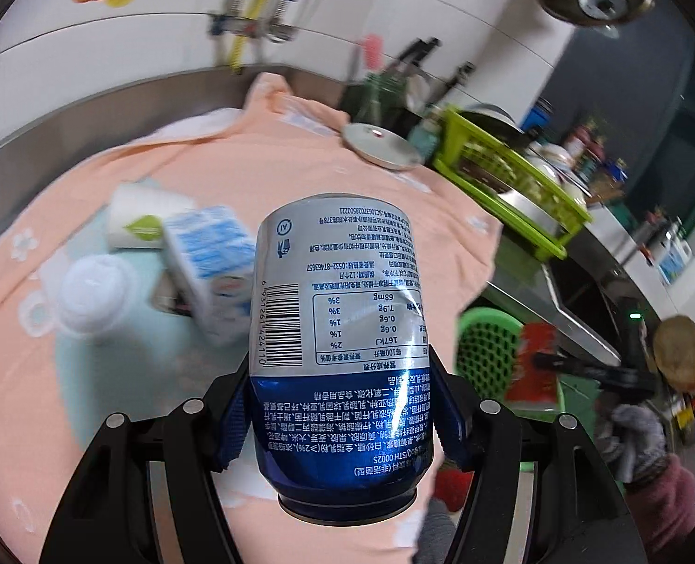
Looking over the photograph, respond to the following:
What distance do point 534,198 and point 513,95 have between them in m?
0.379

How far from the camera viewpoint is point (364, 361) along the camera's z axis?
8.1 centimetres

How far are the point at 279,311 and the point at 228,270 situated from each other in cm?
11.6

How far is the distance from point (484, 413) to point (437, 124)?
0.680m

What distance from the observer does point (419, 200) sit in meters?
0.489

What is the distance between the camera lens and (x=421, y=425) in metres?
0.081

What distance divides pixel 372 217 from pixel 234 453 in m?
0.088

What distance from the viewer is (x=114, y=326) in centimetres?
17.7

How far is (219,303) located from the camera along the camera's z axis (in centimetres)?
16.5

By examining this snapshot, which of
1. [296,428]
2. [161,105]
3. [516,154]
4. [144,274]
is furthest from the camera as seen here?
[516,154]

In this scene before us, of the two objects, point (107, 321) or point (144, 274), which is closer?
point (107, 321)

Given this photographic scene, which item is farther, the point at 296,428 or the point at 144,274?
the point at 144,274

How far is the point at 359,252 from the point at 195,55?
0.503 meters

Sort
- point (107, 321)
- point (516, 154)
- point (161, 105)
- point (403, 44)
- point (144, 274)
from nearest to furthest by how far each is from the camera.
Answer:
point (107, 321)
point (144, 274)
point (161, 105)
point (516, 154)
point (403, 44)

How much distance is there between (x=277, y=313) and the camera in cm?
8.9

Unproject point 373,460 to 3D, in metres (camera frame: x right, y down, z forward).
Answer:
(0.008, 0.052, 0.072)

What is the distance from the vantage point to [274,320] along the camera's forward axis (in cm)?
8.9

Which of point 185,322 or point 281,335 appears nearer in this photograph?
point 281,335

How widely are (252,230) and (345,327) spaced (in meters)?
0.257

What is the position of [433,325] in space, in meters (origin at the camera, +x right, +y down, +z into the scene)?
(0.097, 0.049, 0.312)

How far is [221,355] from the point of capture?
20.6 centimetres

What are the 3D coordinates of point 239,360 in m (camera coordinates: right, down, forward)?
(-0.085, 0.062, 0.210)

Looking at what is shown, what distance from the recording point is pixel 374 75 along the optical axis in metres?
0.559
